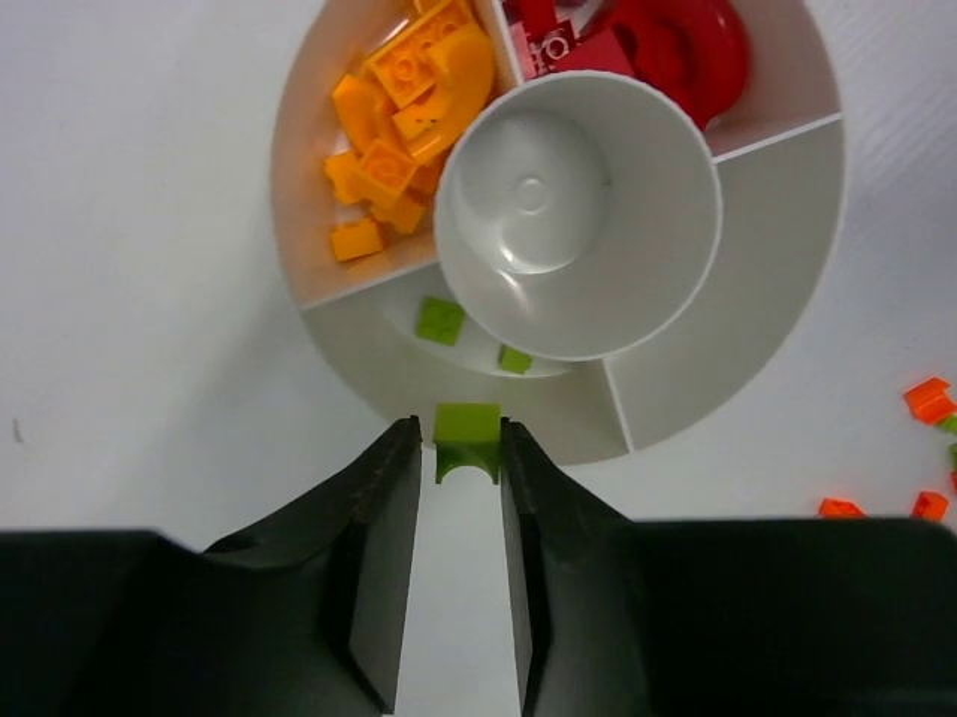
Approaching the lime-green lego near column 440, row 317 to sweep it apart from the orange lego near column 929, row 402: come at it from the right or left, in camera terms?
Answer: right
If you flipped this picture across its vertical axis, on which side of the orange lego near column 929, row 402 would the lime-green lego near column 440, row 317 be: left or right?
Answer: right
